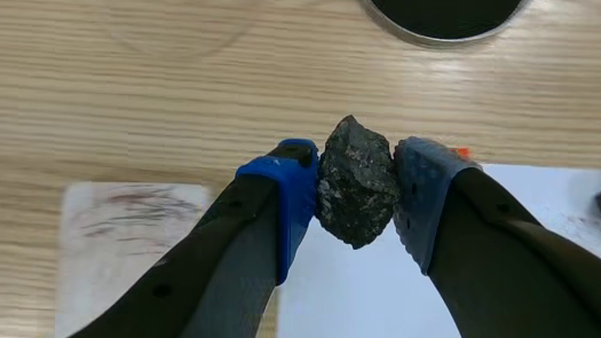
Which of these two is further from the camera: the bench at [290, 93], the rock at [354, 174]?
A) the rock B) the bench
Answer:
B
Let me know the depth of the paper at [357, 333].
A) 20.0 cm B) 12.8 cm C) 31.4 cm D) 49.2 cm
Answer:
A
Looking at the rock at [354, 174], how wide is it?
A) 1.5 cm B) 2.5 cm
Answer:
B
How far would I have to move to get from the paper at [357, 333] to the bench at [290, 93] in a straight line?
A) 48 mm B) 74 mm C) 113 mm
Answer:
C
